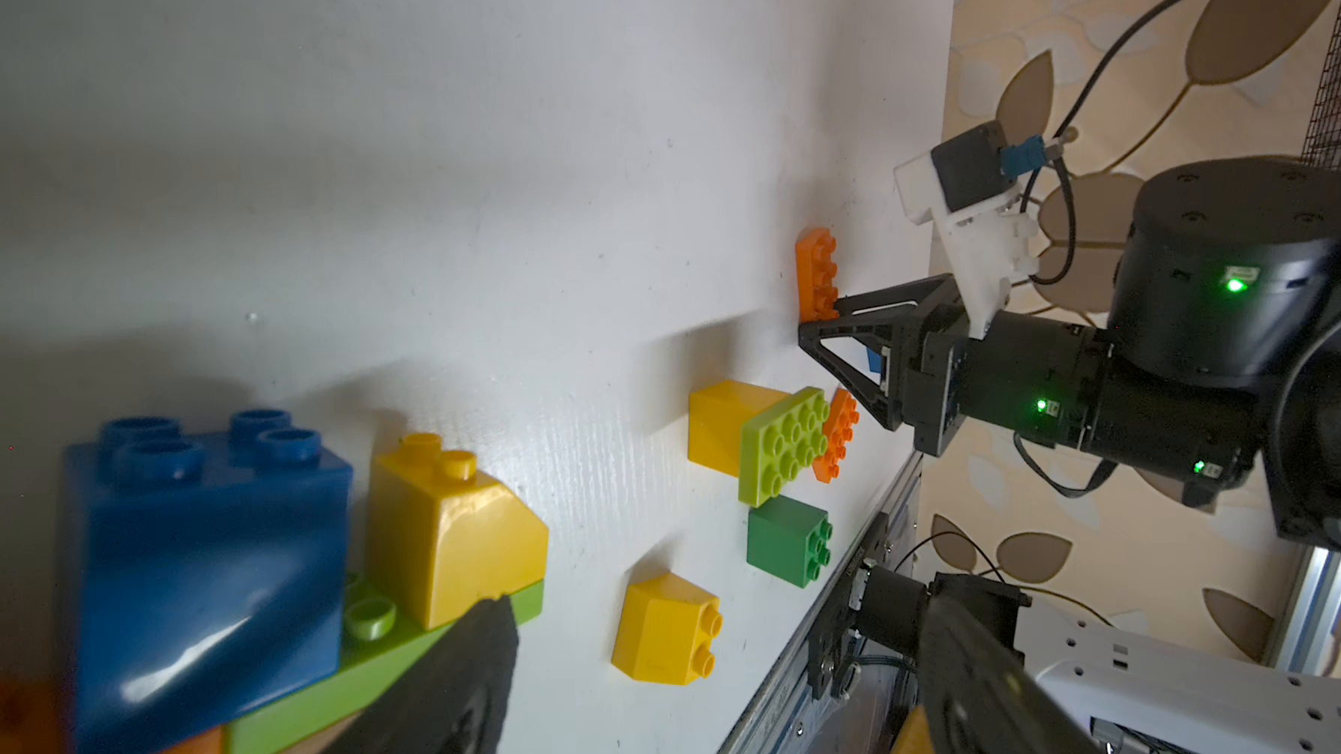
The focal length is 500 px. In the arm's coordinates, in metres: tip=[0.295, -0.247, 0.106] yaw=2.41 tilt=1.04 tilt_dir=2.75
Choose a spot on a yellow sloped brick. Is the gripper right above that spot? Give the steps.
Yellow sloped brick: pixel (451, 524)
Where the gripper would land: (523, 535)
Error right in the image ≈ -0.017 m
Error up in the image ≈ 0.010 m
Image right, in the arm's axes = (cos(yaw), sin(yaw)) = (cos(2.41), sin(2.41)) = (-0.744, 0.668)
Image up, in the arm's axes = (-sin(yaw), cos(yaw)) = (-0.668, -0.744)
Move = error right × image right + error up × image up = -0.017 × (-0.744, 0.668) + 0.010 × (-0.668, -0.744) = (0.006, -0.019) m
Target = tip + move = (0.295, -0.247) + (0.006, -0.019) = (0.301, -0.266) m
Distance to move = √(0.006² + (-0.019)²) = 0.01992 m
Lined up (within 0.02 m)? 0.01992 < 0.02, so yes
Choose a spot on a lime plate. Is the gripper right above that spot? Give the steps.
Lime plate: pixel (327, 704)
Where the gripper would land: (523, 535)
Error right in the image ≈ -0.042 m
Error up in the image ≈ -0.013 m
Image right, in the arm's axes = (cos(yaw), sin(yaw)) = (cos(2.41), sin(2.41)) = (-0.744, 0.668)
Image up, in the arm's axes = (-sin(yaw), cos(yaw)) = (-0.668, -0.744)
Move = error right × image right + error up × image up = -0.042 × (-0.744, 0.668) + (-0.013) × (-0.668, -0.744) = (0.040, -0.018) m
Target = tip + move = (0.295, -0.247) + (0.040, -0.018) = (0.335, -0.265) m
Distance to move = √(0.040² + (-0.018)²) = 0.044 m
Lined up (within 0.02 m)? 0.044 ≥ 0.02, so no
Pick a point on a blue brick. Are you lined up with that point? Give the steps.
Blue brick: pixel (202, 563)
Where the gripper would land: (523, 535)
Error right in the image ≈ -0.055 m
Error up in the image ≈ 0.021 m, after correcting for the viewing angle (in raw pixels, the point is below the landing spot)
Image right, in the arm's axes = (cos(yaw), sin(yaw)) = (cos(2.41), sin(2.41)) = (-0.744, 0.668)
Image up, in the arm's axes = (-sin(yaw), cos(yaw)) = (-0.668, -0.744)
Move = error right × image right + error up × image up = -0.055 × (-0.744, 0.668) + 0.021 × (-0.668, -0.744) = (0.027, -0.052) m
Target = tip + move = (0.295, -0.247) + (0.027, -0.052) = (0.322, -0.299) m
Distance to move = √(0.027² + (-0.052)²) = 0.059 m
Lined up (within 0.02 m)? 0.059 ≥ 0.02, so no
